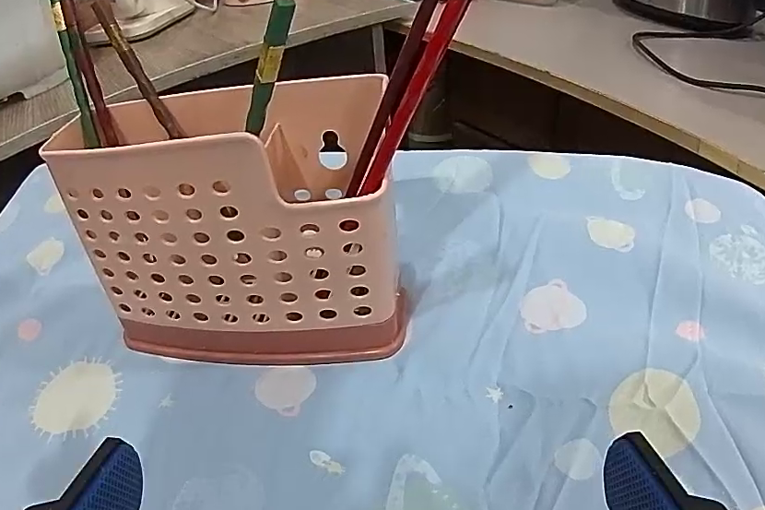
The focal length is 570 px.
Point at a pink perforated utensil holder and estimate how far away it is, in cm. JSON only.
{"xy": [208, 266], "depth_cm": 29.7}
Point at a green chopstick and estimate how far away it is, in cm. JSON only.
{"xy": [279, 20], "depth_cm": 19.3}
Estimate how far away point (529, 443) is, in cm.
27.4
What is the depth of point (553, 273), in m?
0.36
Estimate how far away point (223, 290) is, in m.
0.31
